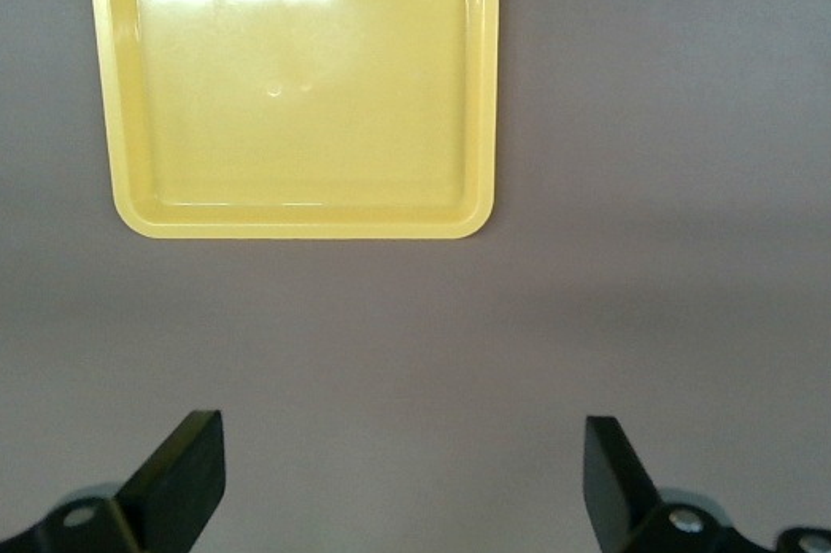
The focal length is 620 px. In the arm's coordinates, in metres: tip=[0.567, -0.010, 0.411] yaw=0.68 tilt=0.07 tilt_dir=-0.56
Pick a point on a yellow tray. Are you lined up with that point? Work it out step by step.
Yellow tray: at (296, 81)
Spot straight below the gripper: (424, 185)
Offset right in the picture: about -0.113 m
Offset up in the picture: about 0.096 m
Picture right, in the arm's axes = (cos(yaw), sin(yaw)) = (cos(0.68), sin(0.68)) = (0.778, 0.629)
Picture up, in the arm's axes = (-sin(yaw), cos(yaw)) = (-0.629, 0.778)
Move = offset right * picture right + offset up * picture up = -0.113 * (0.778, 0.629) + 0.096 * (-0.629, 0.778) = (-0.148, 0.004) m
Goal = tip + move = (0.567, -0.010) + (-0.148, 0.004) = (0.419, -0.006) m
Length of the move = sqrt((-0.148)^2 + 0.004^2) = 0.148 m
Lined up (within 0.02 m)? 0.148 >= 0.02, so no
